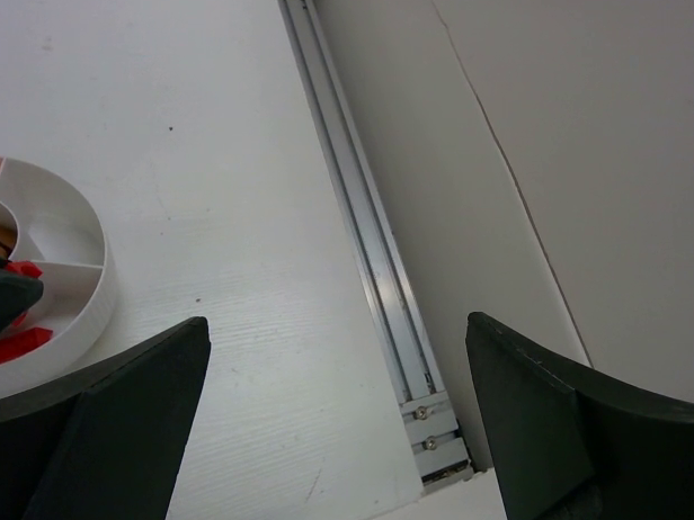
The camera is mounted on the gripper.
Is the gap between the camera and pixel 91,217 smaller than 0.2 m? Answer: nope
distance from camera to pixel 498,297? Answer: I'd estimate 0.417 m.
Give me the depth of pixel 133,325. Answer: Around 0.375 m.
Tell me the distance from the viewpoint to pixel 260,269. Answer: About 0.435 m.
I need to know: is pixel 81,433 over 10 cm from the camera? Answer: nope
